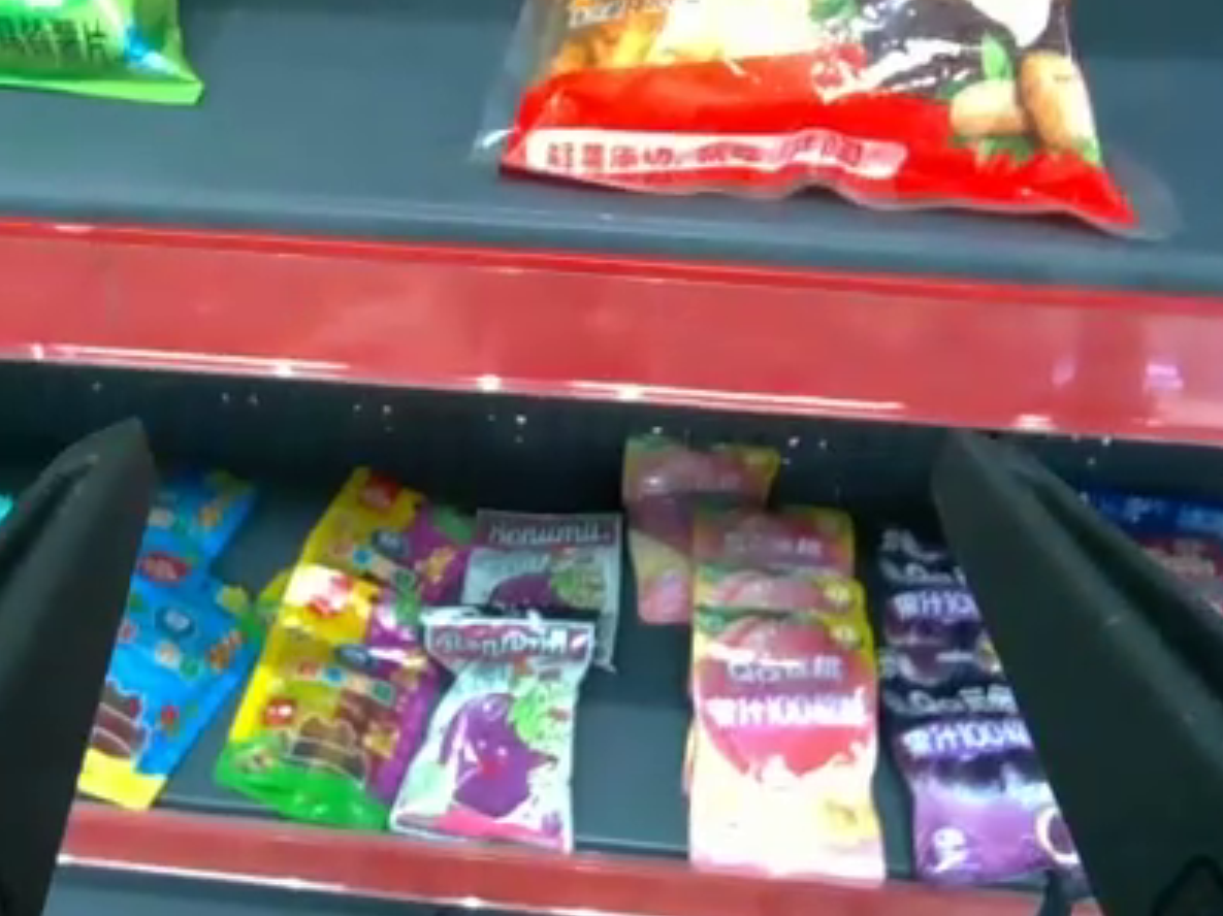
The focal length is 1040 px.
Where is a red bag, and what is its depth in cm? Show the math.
Pixel: (757, 60)
Opposite edges: (518, 34), (1082, 81)
Apparent span = √((1082 - 518)² + (81 - 34)²) = 566 px
True span ≈ 15.9 cm
Depth = focal length × true span / apparent span = 1040 × 15.9 / 566 = 29.2 cm
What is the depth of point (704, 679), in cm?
63.8
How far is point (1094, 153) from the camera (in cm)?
28.7
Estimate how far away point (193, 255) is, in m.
0.29
